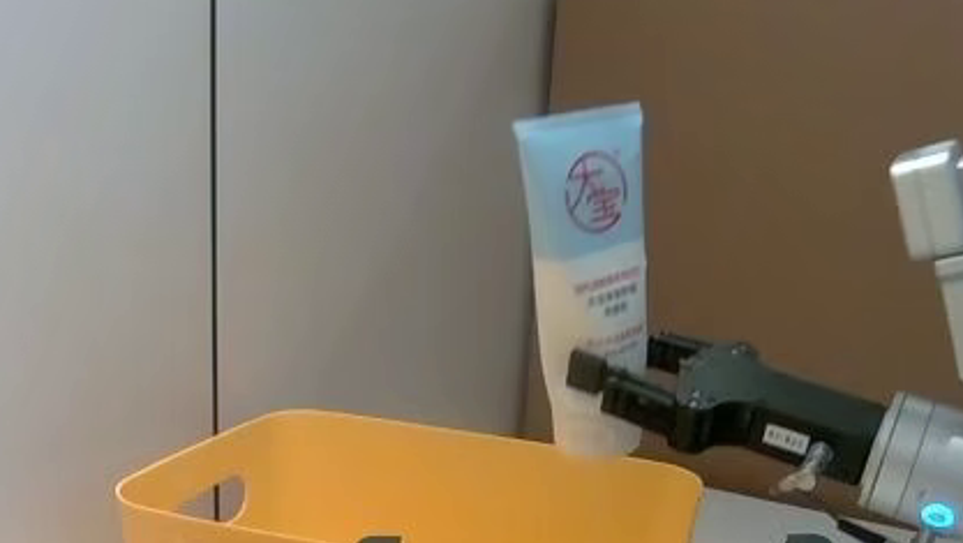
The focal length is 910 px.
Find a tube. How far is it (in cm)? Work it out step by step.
Position in the image: (578, 158)
Opposite edges: (578, 111), (588, 452)
Apparent span = sqrt((588 - 578)^2 + (452 - 111)^2) = 341 px
True span ≈ 17.1 cm
Depth = focal length * true span / apparent span = 910 * 17.1 / 341 = 45.6 cm
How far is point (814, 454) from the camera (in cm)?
41.4
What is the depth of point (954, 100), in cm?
75.1
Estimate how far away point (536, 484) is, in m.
0.611
